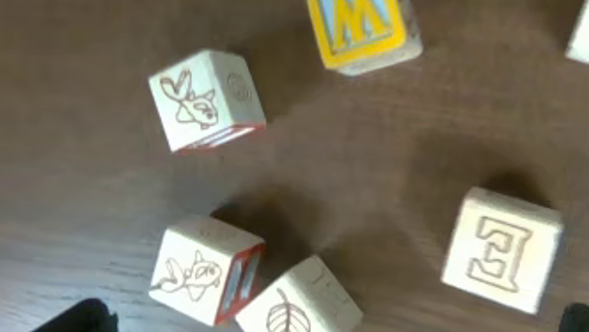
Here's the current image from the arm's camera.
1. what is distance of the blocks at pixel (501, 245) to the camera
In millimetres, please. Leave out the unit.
181
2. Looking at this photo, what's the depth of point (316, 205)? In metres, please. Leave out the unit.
0.24
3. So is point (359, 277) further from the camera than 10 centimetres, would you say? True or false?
True
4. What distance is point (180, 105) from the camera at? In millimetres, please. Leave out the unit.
223
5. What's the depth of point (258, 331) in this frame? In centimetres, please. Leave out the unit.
21
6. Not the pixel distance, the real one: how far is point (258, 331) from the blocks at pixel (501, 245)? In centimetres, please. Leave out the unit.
9
